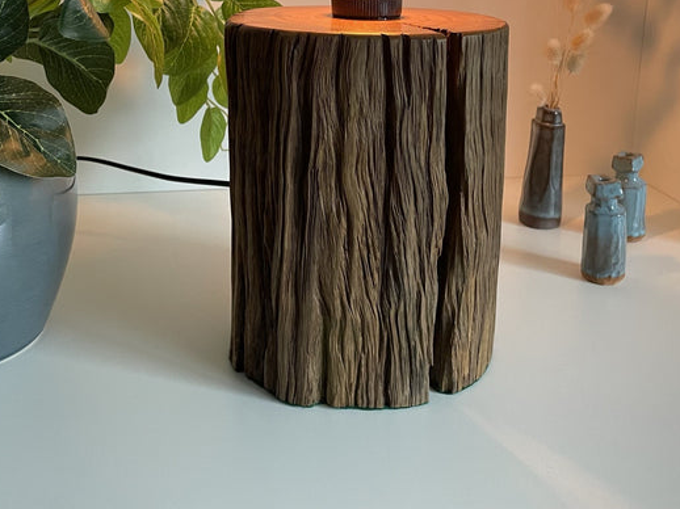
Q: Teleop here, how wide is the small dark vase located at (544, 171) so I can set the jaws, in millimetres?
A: 28 mm
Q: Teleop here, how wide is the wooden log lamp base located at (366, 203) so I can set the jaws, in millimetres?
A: 150 mm
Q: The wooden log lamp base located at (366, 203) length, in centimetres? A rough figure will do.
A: That's around 21 cm.
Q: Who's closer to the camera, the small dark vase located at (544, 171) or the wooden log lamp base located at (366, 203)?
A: Pretty sure it's the wooden log lamp base.
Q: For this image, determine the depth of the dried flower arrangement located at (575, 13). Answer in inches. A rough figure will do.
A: Depth: 40 in.
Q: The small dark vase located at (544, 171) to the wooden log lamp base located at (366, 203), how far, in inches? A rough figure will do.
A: Looks like 12 in.
